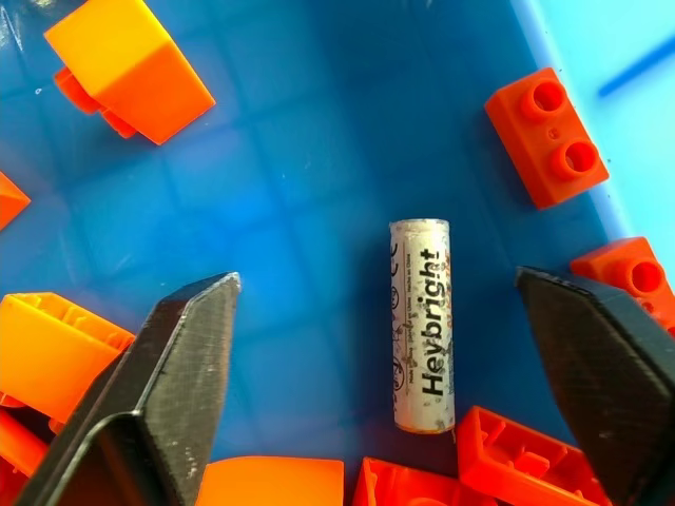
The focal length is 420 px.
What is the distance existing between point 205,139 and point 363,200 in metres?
0.04

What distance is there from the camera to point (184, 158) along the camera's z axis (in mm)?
104

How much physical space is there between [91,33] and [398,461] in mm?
112

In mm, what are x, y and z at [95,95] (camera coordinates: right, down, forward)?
(-45, -30, 79)

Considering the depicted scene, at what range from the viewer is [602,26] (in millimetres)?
104

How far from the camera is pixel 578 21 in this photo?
0.339ft

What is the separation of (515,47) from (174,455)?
4.53 inches

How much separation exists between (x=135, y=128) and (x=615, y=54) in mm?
118

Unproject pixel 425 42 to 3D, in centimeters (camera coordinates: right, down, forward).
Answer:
(2.4, -5.4, 10.6)

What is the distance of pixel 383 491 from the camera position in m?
0.10

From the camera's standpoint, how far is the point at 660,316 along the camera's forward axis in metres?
0.09

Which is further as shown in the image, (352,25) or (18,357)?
(352,25)

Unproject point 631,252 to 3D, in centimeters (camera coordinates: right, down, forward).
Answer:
(6.8, 0.0, 9.3)

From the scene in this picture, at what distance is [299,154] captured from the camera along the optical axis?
105mm

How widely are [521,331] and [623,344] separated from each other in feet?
0.12

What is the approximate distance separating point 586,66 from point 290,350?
0.10 metres

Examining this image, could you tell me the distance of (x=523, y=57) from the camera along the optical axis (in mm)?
103

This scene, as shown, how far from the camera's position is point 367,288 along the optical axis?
103 millimetres

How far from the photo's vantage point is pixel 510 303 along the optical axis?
0.334 feet
